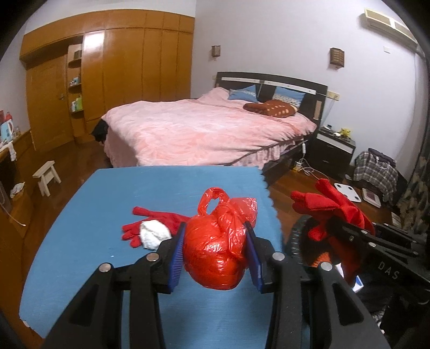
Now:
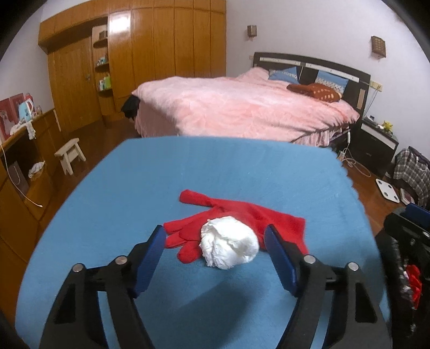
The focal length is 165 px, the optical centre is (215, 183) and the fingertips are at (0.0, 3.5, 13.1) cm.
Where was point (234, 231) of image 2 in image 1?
[155, 227]
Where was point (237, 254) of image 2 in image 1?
[158, 239]
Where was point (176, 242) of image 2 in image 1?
[129, 236]
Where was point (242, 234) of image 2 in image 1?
[159, 228]
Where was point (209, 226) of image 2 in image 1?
[142, 224]
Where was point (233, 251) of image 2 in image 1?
[155, 238]
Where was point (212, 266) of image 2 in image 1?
[147, 247]
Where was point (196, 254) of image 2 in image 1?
[139, 242]
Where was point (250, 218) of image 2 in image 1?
[170, 221]
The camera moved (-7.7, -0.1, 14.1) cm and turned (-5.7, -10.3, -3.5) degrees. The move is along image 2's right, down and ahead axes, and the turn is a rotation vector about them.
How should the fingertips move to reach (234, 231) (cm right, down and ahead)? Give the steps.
In image 1: (155, 227)
Lens distortion: too large to triangulate
Estimated depth ≈ 15.0 cm
Right of the camera ≈ 1.9 cm
Down from the camera ≈ 4.6 cm
From the fingertips = (right, down, depth) − fingertips = (1.9, 4.6, 15.0) − (0.0, 3.5, 13.1) = (1.9, 1.1, 1.9) cm
Would the fingertips close on that exact spot? no
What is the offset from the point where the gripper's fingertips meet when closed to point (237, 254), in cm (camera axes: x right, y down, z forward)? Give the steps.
In image 1: (158, 239)
Lens distortion: too large to triangulate
Estimated depth ≈ 14.7 cm
Right of the camera ≈ 2.2 cm
Down from the camera ≈ 6.9 cm
From the fingertips = (right, down, depth) − fingertips = (2.2, 6.9, 14.7) − (0.0, 3.5, 13.1) = (2.2, 3.4, 1.6) cm
Would the fingertips close on that exact spot? no
